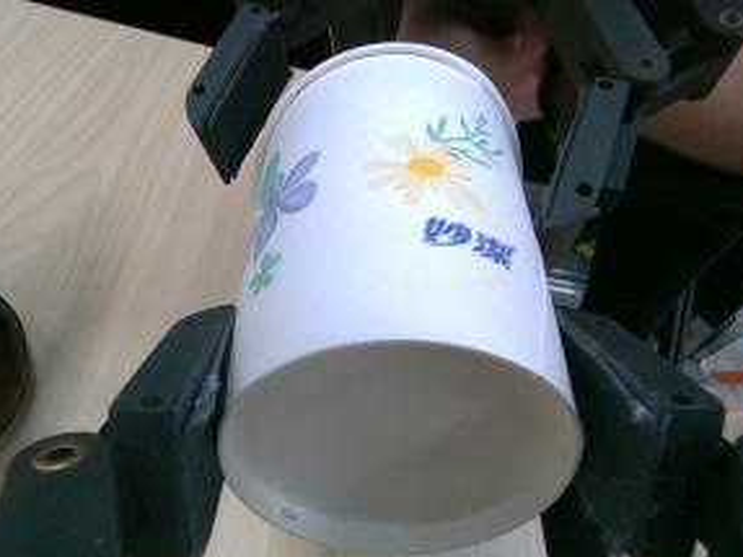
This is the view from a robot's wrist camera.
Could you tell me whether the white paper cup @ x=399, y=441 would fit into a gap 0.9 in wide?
No
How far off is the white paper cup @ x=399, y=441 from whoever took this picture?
7.6 cm
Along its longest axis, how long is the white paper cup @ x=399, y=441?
8.5 cm
